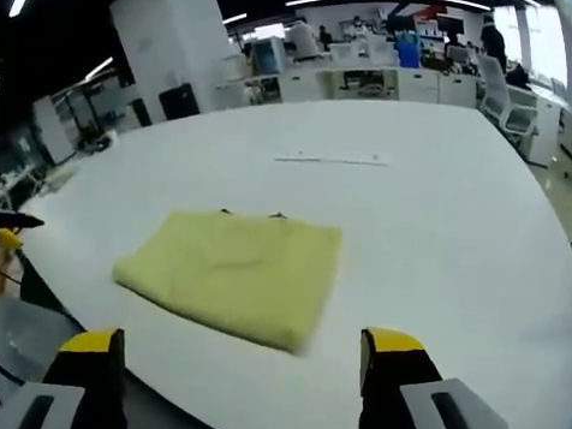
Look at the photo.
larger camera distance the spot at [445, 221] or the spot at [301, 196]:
spot at [301, 196]
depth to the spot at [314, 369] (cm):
24.1
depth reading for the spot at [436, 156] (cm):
55.2
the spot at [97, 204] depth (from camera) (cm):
68.1
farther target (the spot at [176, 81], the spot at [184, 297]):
spot at [176, 81]
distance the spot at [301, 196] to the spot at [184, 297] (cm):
29.2
